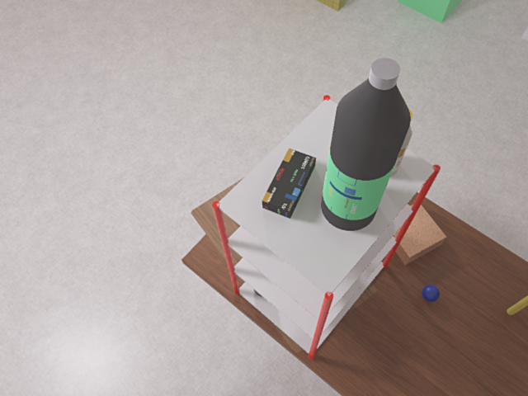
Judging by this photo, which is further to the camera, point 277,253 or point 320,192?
point 320,192

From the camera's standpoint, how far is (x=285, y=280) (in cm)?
88.7

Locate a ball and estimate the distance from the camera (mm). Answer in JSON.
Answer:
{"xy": [431, 293], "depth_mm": 1142}

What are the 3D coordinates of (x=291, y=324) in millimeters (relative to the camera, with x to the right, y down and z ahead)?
(64, 295, 1147)

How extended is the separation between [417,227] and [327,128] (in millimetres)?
479

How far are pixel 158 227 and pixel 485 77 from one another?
1.632 metres

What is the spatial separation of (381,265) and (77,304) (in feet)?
3.869

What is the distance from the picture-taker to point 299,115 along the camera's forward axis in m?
2.210

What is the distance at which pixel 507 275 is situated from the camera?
1196 mm

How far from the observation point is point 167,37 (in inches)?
97.00

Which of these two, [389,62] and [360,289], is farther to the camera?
[360,289]

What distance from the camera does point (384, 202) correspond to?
788 millimetres

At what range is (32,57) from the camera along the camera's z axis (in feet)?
7.953

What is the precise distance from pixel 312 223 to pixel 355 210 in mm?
91

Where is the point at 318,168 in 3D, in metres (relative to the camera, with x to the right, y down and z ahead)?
(0.091, -0.049, 0.821)

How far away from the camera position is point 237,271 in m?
1.056

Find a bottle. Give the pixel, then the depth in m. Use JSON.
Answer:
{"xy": [365, 148], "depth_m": 0.568}

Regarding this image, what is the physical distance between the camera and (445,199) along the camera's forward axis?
1.990 m

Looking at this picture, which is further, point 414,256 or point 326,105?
point 414,256
